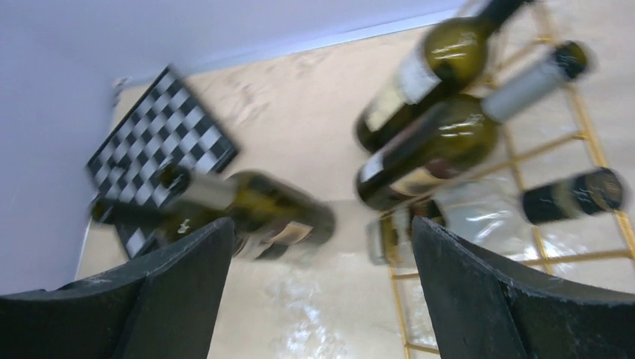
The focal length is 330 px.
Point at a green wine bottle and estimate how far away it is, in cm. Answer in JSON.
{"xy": [448, 140], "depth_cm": 30.2}
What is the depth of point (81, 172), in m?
0.775
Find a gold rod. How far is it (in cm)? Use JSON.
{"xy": [395, 288], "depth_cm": 44.7}
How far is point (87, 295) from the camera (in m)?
0.062
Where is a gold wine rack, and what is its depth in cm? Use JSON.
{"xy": [585, 134], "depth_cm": 22.9}
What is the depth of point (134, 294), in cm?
7.7
